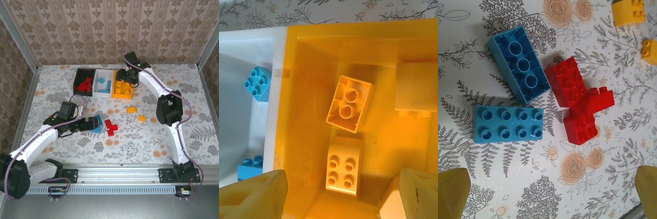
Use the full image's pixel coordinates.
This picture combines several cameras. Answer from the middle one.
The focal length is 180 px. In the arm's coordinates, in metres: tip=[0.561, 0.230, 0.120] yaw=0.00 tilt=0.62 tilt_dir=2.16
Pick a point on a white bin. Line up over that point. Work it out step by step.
White bin: pixel (230, 100)
Spot straight below the gripper: (375, 149)
Gap right in the image ≈ -0.166 m
Gap up in the image ≈ 0.056 m
Image right, in the arm's axes = (cos(yaw), sin(yaw)) = (cos(0.00), sin(0.00)) = (1.000, 0.000)
Image up, in the arm's axes = (-sin(yaw), cos(yaw)) = (0.000, 1.000)
Move = gap right · image right + gap up · image up = -0.166 · (1.000, 0.000) + 0.056 · (0.000, 1.000) = (-0.166, 0.056) m
Goal = tip + move = (0.561, 0.230) + (-0.166, 0.056) = (0.395, 0.286) m
Length of the move = √((-0.166)² + 0.056²) = 0.175 m
Lined up to begin with (within 0.02 m)? 0.175 ≥ 0.02, so no
